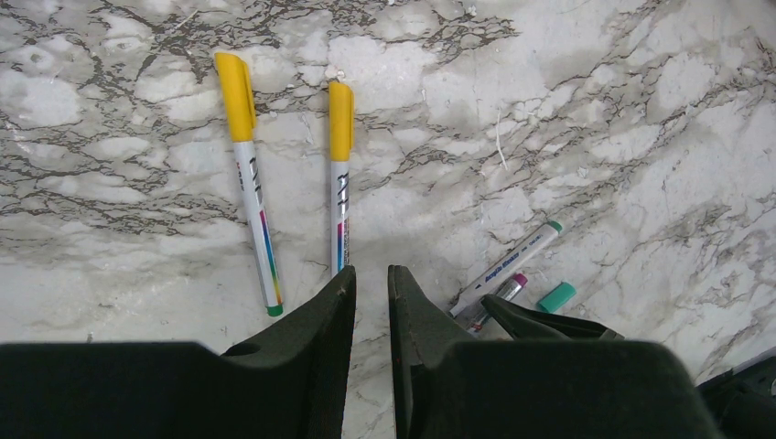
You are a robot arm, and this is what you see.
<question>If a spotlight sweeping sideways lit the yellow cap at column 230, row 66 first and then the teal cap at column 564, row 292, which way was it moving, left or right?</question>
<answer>right</answer>
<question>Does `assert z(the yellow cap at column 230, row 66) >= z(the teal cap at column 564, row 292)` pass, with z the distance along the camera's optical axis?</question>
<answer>no</answer>
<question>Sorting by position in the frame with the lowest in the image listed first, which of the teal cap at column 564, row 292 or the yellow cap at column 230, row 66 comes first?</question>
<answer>the teal cap</answer>
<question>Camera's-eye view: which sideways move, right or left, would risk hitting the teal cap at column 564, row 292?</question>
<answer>right</answer>
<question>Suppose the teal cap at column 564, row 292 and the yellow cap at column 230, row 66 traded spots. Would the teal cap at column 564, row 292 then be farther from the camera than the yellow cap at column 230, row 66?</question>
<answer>no</answer>
